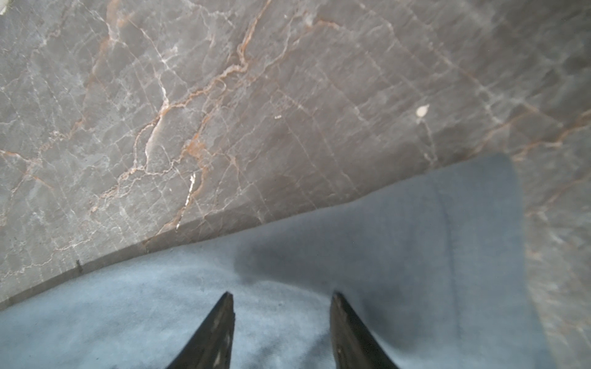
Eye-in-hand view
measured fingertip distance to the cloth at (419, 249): 63 millimetres
